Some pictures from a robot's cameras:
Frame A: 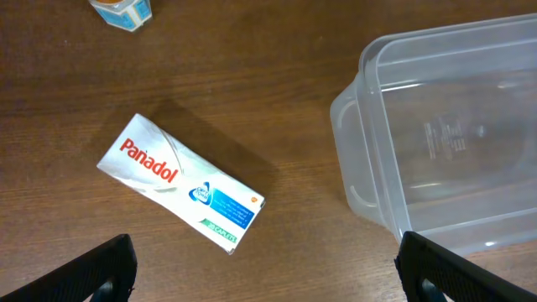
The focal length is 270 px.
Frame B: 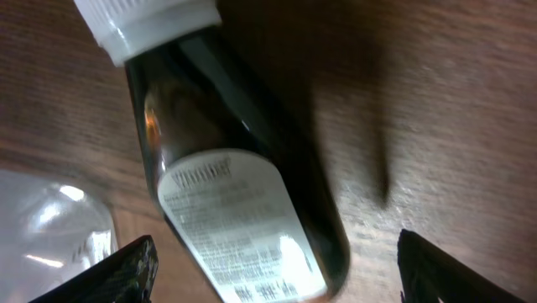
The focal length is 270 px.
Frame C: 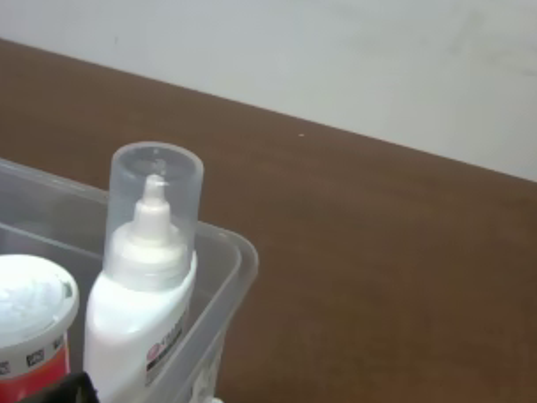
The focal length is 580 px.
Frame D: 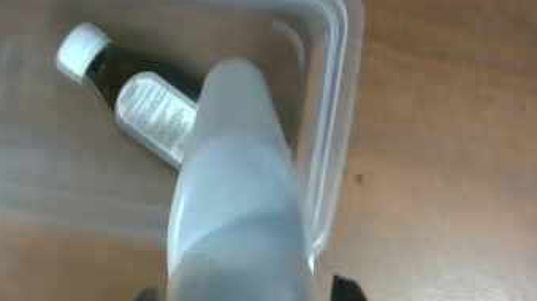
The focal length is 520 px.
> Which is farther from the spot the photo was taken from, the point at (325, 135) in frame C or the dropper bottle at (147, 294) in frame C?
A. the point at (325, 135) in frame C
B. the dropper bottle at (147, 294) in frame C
A
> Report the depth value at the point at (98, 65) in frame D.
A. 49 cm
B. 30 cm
B
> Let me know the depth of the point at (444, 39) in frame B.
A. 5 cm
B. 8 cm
B
